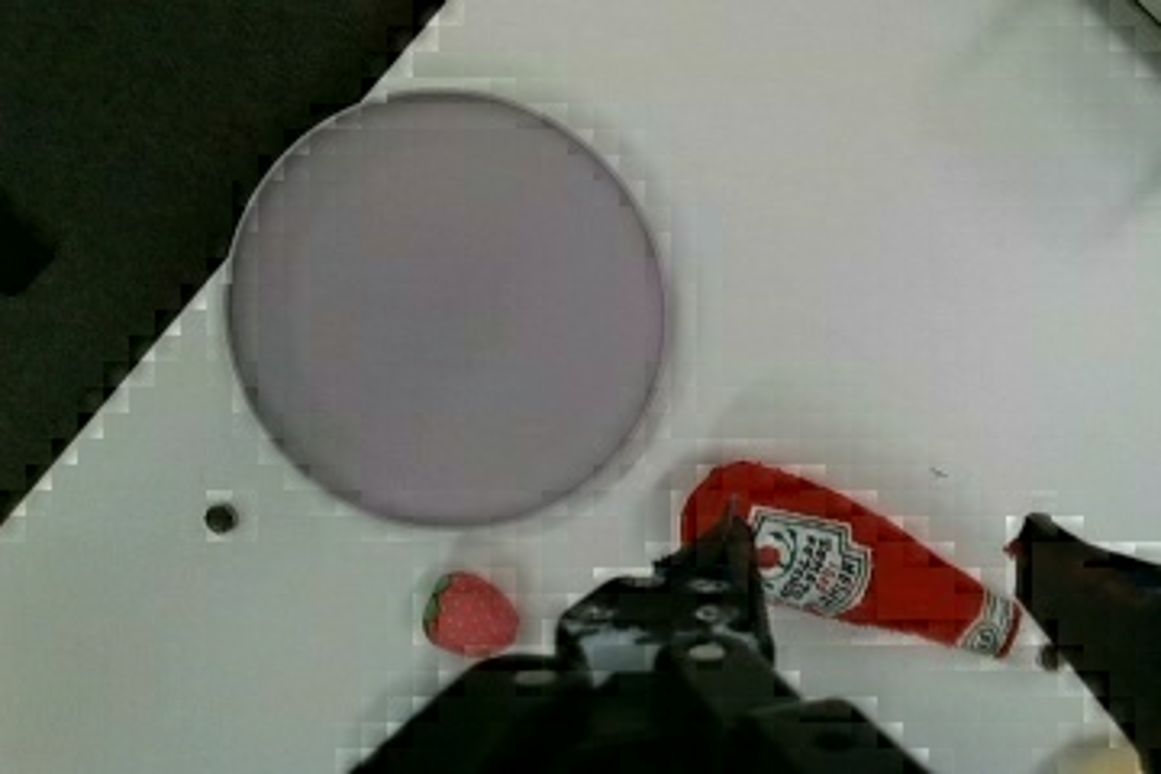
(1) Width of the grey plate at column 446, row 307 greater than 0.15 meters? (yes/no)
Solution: yes
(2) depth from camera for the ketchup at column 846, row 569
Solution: 0.541 meters
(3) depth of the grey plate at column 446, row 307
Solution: 0.552 meters
